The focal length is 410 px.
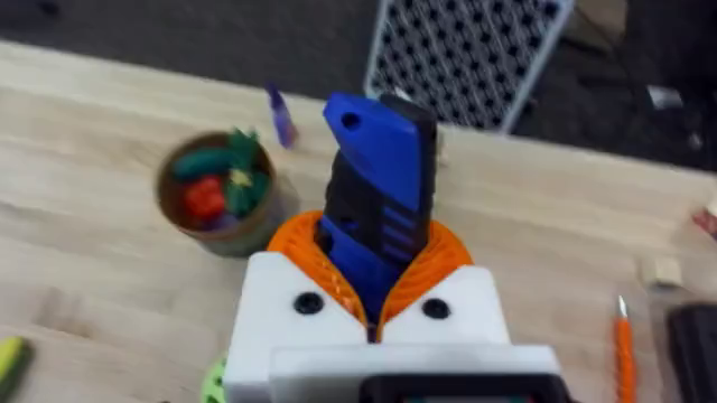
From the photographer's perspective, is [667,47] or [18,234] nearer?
[18,234]

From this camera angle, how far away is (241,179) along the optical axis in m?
0.48

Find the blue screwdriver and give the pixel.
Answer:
(379,168)

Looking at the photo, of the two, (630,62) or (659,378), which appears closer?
(659,378)

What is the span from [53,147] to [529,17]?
3.189 ft

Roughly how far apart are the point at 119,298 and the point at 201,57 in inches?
65.14

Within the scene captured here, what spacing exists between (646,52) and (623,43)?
111 millimetres

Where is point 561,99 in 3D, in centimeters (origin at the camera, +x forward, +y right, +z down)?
(182.0, 88.1, -43.0)

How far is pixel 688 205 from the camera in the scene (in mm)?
577

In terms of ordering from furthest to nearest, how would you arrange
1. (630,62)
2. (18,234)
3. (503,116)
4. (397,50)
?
(630,62)
(397,50)
(503,116)
(18,234)

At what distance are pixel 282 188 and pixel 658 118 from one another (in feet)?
6.06

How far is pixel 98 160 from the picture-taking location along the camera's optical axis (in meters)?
0.61

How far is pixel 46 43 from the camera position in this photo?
6.395 feet

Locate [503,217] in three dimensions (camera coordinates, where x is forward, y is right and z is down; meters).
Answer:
(0.566, 0.193, 0.031)

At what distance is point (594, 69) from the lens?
6.213 ft

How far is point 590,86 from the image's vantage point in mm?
1850

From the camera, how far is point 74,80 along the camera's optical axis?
2.224 ft

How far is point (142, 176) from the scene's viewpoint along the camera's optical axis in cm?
59.3
